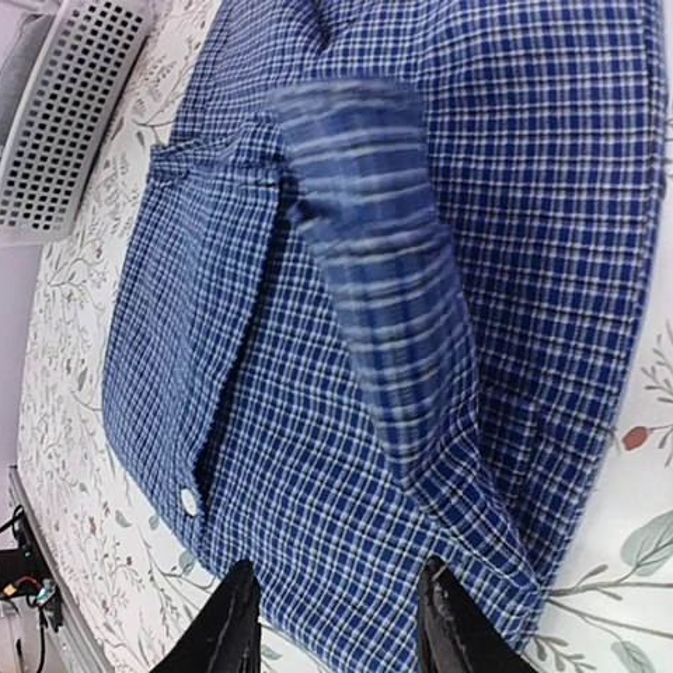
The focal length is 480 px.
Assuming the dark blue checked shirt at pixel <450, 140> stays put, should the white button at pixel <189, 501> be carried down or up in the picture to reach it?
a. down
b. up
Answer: b
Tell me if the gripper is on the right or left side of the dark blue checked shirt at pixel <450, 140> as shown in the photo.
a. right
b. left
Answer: b
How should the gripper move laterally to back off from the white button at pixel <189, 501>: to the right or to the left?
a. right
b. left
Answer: a
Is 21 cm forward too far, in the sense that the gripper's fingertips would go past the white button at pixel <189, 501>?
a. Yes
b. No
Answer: a
